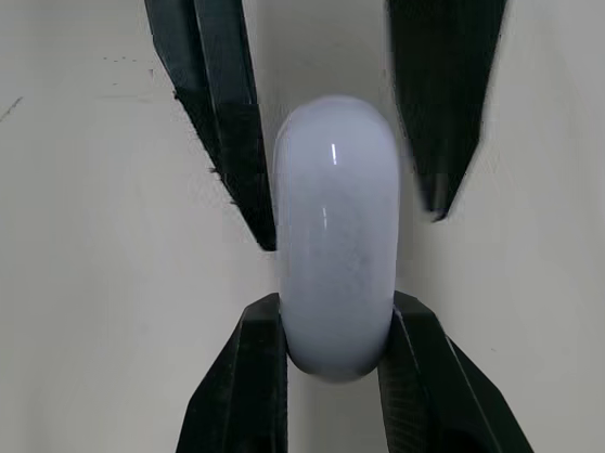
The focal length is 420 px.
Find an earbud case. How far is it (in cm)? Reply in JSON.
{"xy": [335, 205], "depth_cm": 6.7}
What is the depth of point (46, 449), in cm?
15.9
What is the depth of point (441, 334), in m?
0.07
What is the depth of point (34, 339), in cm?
16.4
